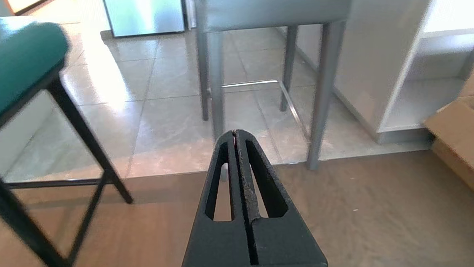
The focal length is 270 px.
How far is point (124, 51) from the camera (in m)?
2.087
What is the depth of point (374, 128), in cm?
102.3
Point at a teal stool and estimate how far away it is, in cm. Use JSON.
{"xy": [3, 51], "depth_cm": 41.8}
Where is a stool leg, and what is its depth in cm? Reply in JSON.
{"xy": [332, 28], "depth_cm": 71.4}
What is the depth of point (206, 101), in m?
1.259
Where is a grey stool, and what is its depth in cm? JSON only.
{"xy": [227, 12], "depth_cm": 66.0}
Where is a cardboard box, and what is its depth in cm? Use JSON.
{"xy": [454, 125], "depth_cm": 89.0}
